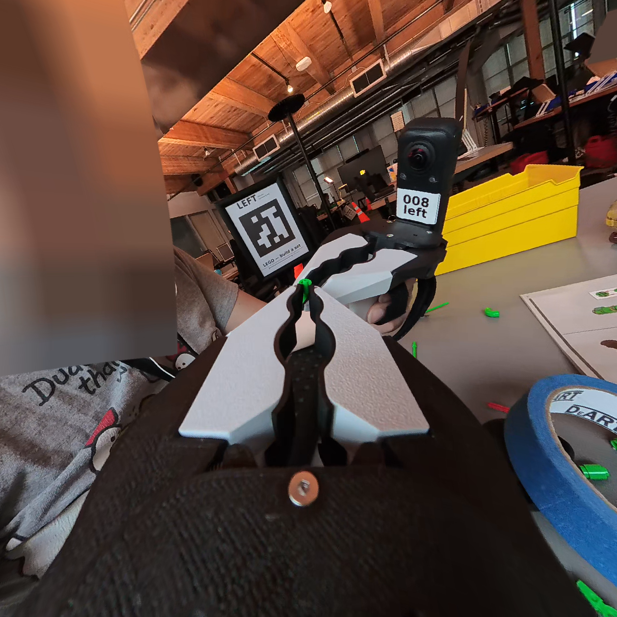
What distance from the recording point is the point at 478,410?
0.226 meters

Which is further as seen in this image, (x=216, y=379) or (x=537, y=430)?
(x=537, y=430)

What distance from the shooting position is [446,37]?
15.592 feet

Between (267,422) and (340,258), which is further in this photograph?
(340,258)

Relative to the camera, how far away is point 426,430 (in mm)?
64

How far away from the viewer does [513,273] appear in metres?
0.393

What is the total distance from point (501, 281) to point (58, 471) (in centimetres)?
56.0

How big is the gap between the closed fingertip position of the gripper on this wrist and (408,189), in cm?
15.0

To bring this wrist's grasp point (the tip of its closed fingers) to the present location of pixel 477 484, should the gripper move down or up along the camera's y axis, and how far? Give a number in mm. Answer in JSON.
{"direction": "down", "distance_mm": 50}

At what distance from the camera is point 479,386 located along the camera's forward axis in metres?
0.247

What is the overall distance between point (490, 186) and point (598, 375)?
0.509 m

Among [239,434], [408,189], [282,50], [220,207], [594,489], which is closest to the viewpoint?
[239,434]

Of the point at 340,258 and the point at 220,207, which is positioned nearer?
the point at 340,258

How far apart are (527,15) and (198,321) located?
739.6cm

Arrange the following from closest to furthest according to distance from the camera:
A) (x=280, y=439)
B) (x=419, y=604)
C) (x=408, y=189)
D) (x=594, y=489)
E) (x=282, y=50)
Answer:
(x=419, y=604)
(x=594, y=489)
(x=408, y=189)
(x=280, y=439)
(x=282, y=50)

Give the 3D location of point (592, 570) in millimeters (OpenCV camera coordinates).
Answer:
(140, 129, 128)

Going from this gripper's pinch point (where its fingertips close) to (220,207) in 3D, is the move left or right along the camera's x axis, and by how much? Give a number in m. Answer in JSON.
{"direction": "left", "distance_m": 0.286}

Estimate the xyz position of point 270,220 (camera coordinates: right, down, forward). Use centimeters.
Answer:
(-13.3, -30.8, 91.1)

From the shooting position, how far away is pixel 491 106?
4.472 m

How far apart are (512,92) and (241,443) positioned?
6.097 meters

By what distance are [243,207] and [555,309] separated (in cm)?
83.5

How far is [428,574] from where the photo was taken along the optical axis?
40 millimetres

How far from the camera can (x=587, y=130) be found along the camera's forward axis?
2.833m

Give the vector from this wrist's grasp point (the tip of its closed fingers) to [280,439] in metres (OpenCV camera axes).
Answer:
(-0.027, 0.148, 0.113)

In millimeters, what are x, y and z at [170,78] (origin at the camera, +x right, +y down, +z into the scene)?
(-1534, -2551, 2876)

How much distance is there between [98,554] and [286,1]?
11.273 ft

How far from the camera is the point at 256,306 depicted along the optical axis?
0.491 metres
